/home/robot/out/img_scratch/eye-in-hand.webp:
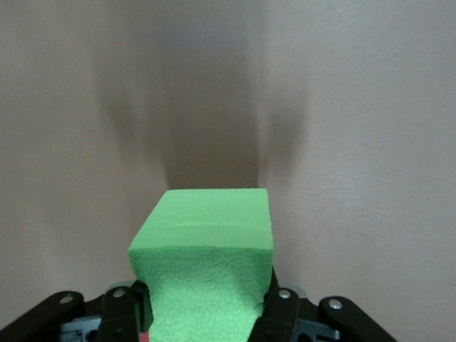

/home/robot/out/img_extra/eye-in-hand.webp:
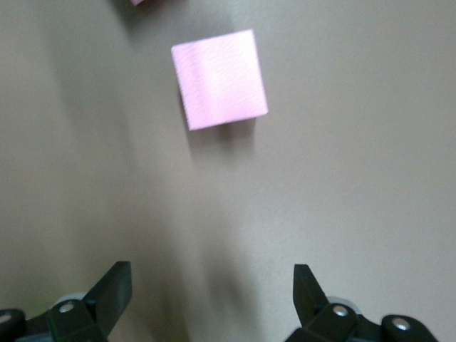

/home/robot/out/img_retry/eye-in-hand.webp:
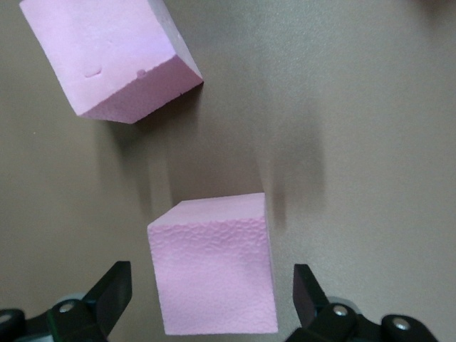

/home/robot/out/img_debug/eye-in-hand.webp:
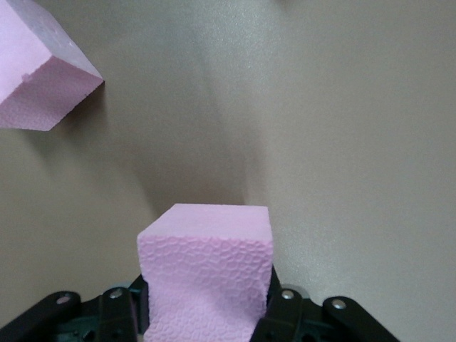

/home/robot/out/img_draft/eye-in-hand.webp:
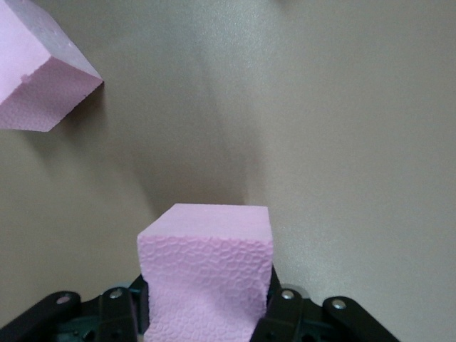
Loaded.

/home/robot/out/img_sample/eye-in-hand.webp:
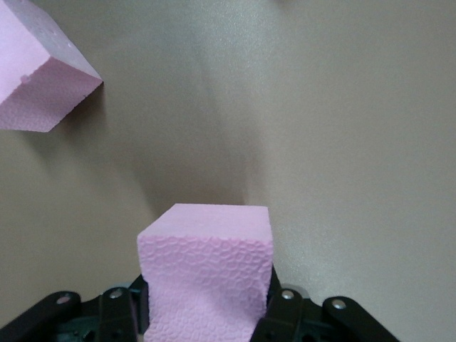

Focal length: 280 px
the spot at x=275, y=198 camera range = 8.3 in.
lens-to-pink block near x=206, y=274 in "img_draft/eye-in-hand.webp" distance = 4.6 in.
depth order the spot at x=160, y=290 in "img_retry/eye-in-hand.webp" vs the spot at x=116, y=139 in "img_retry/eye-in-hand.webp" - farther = The spot at x=116, y=139 in "img_retry/eye-in-hand.webp".
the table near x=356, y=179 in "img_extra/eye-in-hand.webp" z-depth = 10.9 in.
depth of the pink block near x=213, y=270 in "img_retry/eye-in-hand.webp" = 5.3 in.
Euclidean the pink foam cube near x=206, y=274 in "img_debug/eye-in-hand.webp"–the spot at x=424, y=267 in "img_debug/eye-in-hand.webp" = 7.5 in.
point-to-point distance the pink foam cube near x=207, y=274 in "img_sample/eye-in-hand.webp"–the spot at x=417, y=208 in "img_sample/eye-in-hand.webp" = 7.0 in.
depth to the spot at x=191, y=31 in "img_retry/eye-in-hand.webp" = 7.2 in.
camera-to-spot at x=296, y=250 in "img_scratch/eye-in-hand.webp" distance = 8.3 in.
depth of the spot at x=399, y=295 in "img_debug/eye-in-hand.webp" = 8.5 in.
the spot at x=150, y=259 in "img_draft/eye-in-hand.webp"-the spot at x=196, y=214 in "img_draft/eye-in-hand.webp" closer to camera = The spot at x=150, y=259 in "img_draft/eye-in-hand.webp".
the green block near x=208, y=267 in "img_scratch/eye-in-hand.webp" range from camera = 4.3 in.
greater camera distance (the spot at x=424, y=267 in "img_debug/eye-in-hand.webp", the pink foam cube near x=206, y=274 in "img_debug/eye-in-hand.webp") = The spot at x=424, y=267 in "img_debug/eye-in-hand.webp".
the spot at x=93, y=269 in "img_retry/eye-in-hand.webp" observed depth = 8.4 in.
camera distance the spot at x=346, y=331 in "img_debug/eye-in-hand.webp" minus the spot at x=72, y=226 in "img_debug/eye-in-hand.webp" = -4.9 in.
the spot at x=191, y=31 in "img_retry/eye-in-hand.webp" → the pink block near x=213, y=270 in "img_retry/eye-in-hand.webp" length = 6.0 in.
